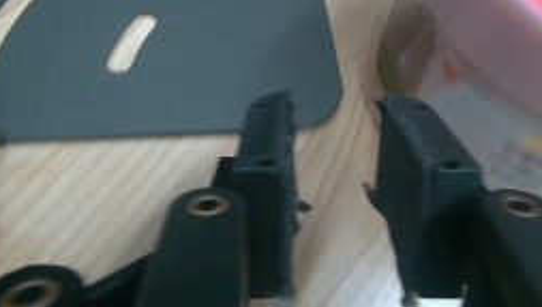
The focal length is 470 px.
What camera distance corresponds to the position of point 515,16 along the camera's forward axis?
0.292 feet

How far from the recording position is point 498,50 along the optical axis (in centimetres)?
9.6

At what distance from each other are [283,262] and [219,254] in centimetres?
2.1

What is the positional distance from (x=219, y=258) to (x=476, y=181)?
0.140 ft

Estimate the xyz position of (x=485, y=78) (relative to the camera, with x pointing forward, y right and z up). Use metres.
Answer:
(0.102, 0.049, 0.017)

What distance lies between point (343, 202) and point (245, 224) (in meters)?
0.072

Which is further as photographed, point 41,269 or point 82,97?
point 82,97

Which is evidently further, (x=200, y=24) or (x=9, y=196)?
(x=200, y=24)

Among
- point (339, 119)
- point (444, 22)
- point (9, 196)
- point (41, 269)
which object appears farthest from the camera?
point (339, 119)

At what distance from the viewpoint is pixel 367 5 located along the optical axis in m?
0.172

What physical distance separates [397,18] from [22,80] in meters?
0.113

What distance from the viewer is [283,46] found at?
0.157 metres

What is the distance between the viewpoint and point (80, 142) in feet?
0.449

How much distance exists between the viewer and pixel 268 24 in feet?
0.527

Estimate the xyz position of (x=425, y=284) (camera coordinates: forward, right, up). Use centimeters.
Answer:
(8.1, 2.7, -2.2)

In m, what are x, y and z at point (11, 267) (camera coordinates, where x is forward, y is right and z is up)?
(0.121, -0.065, -0.028)

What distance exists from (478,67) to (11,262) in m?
0.123

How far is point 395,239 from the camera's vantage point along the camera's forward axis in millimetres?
90

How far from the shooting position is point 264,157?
0.079m

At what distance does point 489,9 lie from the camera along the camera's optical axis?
0.304ft

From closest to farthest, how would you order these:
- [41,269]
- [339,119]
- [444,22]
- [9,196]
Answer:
[41,269], [444,22], [9,196], [339,119]

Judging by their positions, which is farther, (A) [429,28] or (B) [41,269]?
(A) [429,28]
